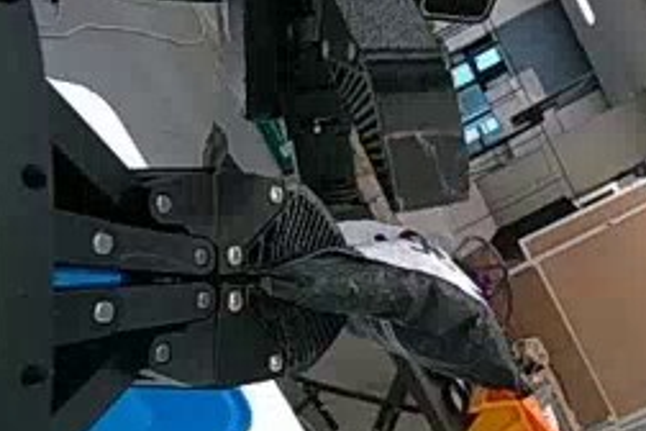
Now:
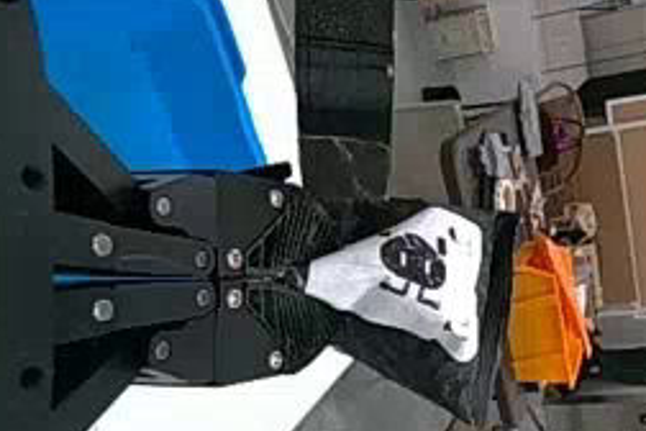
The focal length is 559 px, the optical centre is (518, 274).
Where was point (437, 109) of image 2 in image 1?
hidden
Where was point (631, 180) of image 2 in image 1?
[566, 302]
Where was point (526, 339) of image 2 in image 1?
out of view
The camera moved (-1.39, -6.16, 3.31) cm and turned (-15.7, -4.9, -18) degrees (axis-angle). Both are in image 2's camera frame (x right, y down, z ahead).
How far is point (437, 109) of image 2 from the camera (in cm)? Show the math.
Same point in image 1: hidden, so can't triangulate
Depth ≈ 181.0 cm
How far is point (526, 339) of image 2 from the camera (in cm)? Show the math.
Same point in image 1: out of view, so can't triangulate
Depth ≈ 140.3 cm
